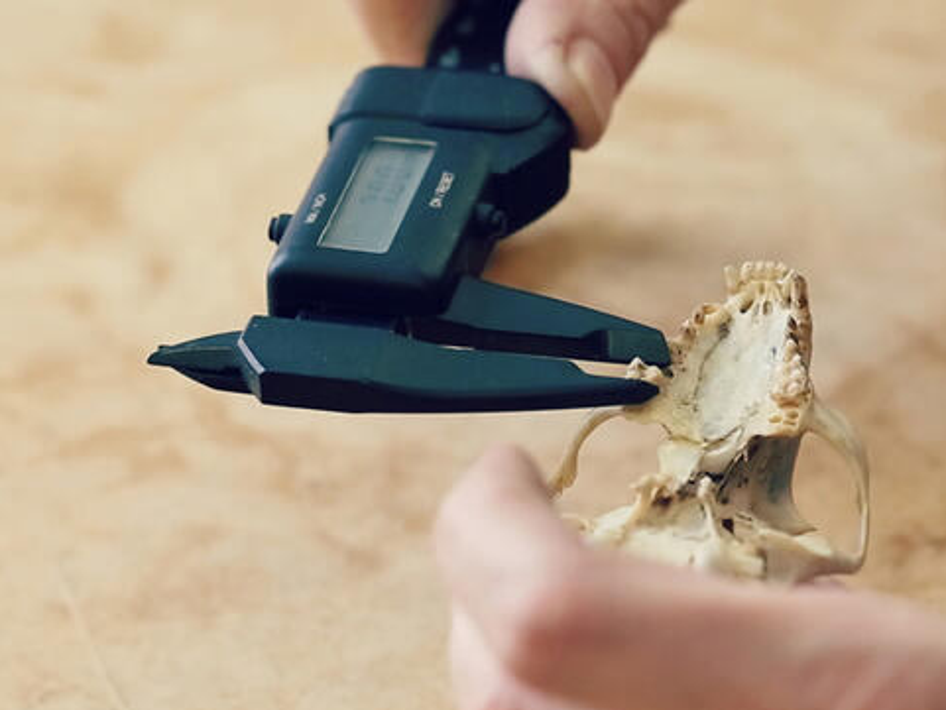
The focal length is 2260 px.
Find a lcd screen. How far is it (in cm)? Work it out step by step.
Pixel: (378, 195)
Edges: (343, 248), (413, 142)
Apparent size = sqrt((413 - 343)**2 + (248 - 142)**2) = 127 px
Physical size ~ 2.1 cm
Depth = focal length * physical size / apparent size = 2260 * 2.1 / 127 = 37.4 cm
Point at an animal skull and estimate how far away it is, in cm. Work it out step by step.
Pixel: (732, 443)
Edges: (709, 569), (764, 262)
Apparent size = sqrt((764 - 709)**2 + (569 - 262)**2) = 312 px
Physical size ~ 4.5 cm
Depth = focal length * physical size / apparent size = 2260 * 4.5 / 312 = 32.6 cm
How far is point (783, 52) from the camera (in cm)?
51.8
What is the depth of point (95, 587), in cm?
36.3
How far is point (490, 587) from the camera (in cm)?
26.6
